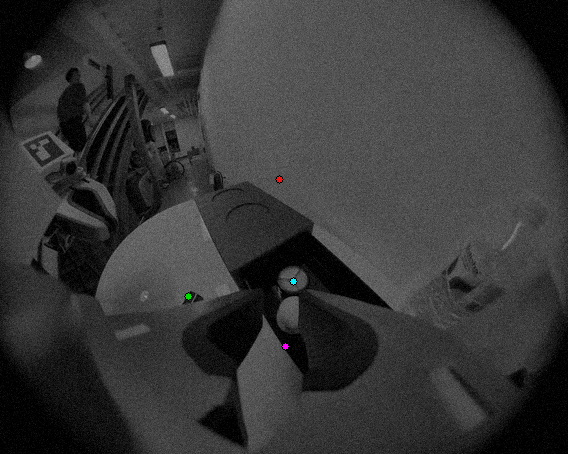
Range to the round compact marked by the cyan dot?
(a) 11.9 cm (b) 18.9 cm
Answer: b
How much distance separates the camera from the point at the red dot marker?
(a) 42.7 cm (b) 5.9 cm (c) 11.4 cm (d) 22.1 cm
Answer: a
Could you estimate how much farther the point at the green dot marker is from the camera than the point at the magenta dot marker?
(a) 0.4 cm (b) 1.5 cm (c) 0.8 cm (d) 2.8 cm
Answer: d
